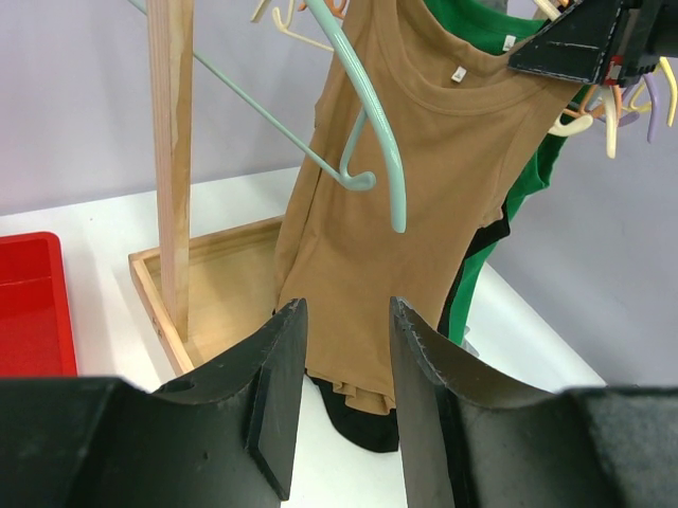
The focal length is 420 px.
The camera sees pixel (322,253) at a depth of 54.4 cm.
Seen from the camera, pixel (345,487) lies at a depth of 50.5 cm.
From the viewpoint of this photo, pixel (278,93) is 77.8 cm away.
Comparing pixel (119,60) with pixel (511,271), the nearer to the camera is pixel (119,60).
